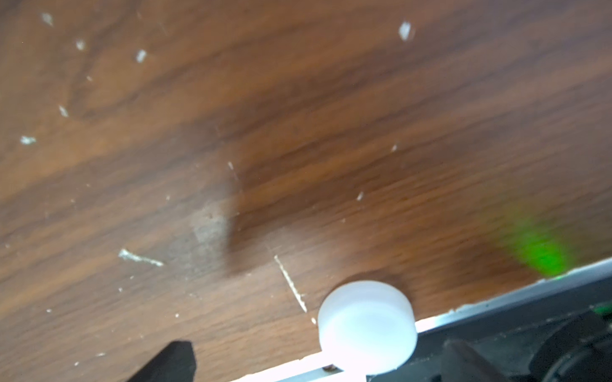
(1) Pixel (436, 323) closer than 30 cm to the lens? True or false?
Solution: true
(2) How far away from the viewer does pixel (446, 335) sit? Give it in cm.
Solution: In this image, the depth of pixel (446, 335) is roughly 12.3 cm.
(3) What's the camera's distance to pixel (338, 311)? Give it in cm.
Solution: The distance between the lens and pixel (338, 311) is 11.2 cm.
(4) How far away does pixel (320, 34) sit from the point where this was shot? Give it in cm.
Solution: The z-distance from the camera to pixel (320, 34) is 8.5 cm.
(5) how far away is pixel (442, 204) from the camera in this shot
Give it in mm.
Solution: The distance from the camera to pixel (442, 204) is 103 mm.
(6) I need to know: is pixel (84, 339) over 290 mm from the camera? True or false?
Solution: false
